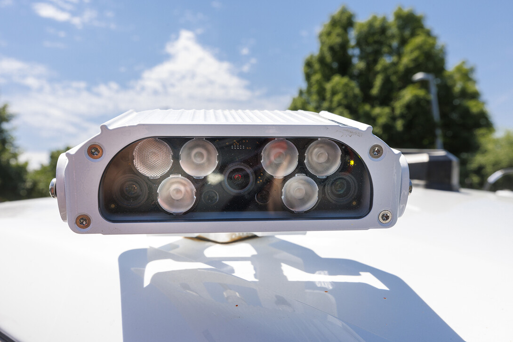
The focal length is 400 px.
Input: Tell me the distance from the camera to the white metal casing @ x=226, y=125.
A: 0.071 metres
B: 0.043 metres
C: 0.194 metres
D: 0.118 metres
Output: C: 0.194 metres
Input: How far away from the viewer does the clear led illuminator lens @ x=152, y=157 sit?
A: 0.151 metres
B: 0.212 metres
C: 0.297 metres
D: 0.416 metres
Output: B: 0.212 metres
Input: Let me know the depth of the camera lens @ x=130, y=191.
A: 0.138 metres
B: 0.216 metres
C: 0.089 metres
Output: B: 0.216 metres
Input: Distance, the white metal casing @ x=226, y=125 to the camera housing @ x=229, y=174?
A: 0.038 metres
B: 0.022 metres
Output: A: 0.038 metres
